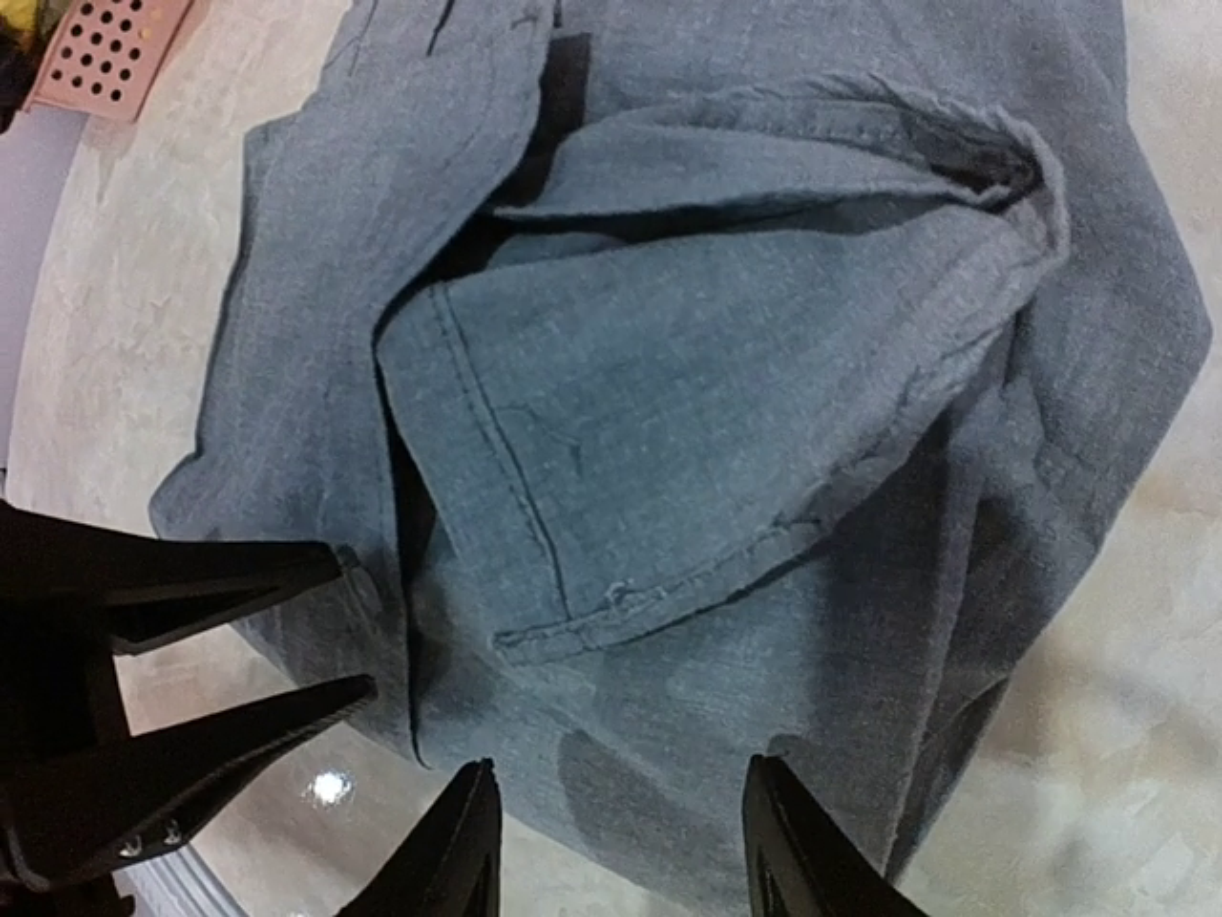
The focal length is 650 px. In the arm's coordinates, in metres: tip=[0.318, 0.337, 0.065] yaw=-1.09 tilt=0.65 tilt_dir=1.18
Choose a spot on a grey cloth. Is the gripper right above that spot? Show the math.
Grey cloth: pixel (799, 396)
Where the gripper would land: (671, 747)
Offset right in the image ≈ 0.025 m
Offset up in the image ≈ 0.061 m
Image right, in the arm's axes = (cos(yaw), sin(yaw)) = (cos(-1.09), sin(-1.09)) = (0.462, -0.887)
Image up, in the arm's axes = (-sin(yaw), cos(yaw)) = (0.887, 0.462)
Move = offset right * image right + offset up * image up = 0.025 * (0.462, -0.887) + 0.061 * (0.887, 0.462) = (0.066, 0.006) m
Goal = tip + move = (0.318, 0.337) + (0.066, 0.006) = (0.384, 0.343) m
Length of the move = sqrt(0.066^2 + 0.006^2) = 0.066 m
Lined up (within 0.02 m)? 0.066 >= 0.02, so no
